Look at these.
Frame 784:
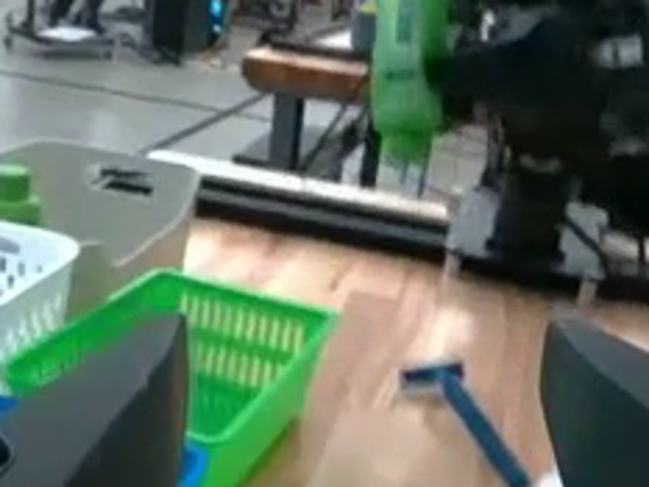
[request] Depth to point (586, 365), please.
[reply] around 3.8 inches
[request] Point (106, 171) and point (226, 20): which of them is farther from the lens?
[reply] point (226, 20)
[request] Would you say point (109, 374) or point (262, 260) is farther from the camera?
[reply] point (262, 260)
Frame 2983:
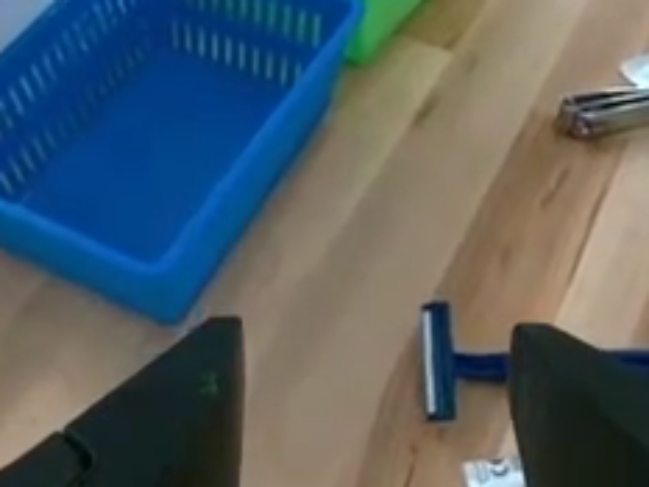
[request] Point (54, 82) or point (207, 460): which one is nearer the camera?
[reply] point (207, 460)
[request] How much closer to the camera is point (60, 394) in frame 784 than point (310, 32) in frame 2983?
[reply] 11.4 inches
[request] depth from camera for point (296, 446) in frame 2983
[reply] around 11.9 inches
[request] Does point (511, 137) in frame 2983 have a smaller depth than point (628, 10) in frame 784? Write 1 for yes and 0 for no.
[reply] 1
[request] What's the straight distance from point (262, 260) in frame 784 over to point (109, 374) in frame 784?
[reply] around 25.2 inches
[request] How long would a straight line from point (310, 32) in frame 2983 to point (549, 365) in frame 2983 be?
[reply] around 11.7 inches
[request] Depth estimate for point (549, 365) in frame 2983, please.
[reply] around 3.6 inches
